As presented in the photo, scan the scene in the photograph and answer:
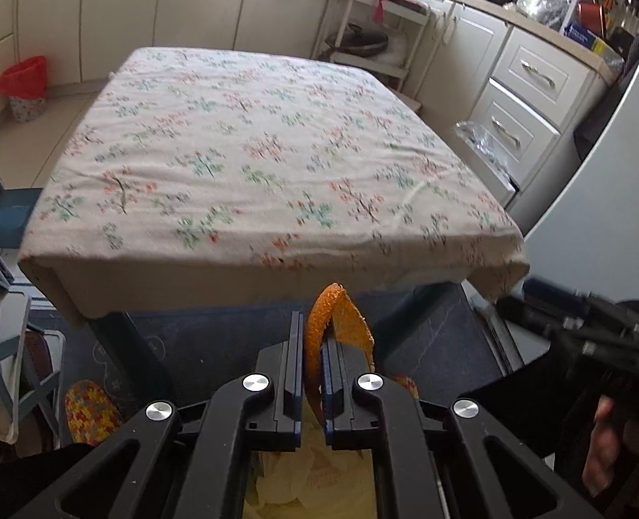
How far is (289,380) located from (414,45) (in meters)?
1.451

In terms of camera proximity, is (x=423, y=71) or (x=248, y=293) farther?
(x=423, y=71)

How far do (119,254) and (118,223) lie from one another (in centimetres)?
2.8

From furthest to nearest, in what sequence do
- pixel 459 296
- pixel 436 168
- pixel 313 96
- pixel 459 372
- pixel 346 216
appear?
pixel 459 296
pixel 459 372
pixel 313 96
pixel 436 168
pixel 346 216

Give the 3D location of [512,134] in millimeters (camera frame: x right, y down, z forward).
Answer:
(594, -370, 764)

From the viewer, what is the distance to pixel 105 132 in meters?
0.243

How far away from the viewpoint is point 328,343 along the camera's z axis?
0.097 m

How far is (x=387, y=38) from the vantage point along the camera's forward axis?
106.6cm

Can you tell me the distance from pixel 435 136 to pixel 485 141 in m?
0.543

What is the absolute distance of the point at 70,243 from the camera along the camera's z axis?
0.158 m

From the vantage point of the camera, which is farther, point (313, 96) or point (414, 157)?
point (313, 96)

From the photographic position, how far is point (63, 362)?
430 mm

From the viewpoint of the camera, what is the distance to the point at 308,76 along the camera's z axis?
0.481m

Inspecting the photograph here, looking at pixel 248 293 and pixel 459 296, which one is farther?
pixel 459 296

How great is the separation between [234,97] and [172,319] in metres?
0.446

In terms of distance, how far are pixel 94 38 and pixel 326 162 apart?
139.6cm

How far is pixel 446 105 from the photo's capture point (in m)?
1.008

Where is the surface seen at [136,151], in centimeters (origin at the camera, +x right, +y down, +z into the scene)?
(-16.7, -9.8, 23.8)

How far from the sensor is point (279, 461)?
0.390 metres

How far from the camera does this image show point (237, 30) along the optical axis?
3.424 ft

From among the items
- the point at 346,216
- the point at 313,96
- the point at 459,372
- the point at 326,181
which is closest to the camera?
the point at 346,216

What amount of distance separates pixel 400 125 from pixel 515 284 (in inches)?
11.31

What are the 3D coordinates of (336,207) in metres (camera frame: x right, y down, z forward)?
(0.014, -0.043, 0.260)
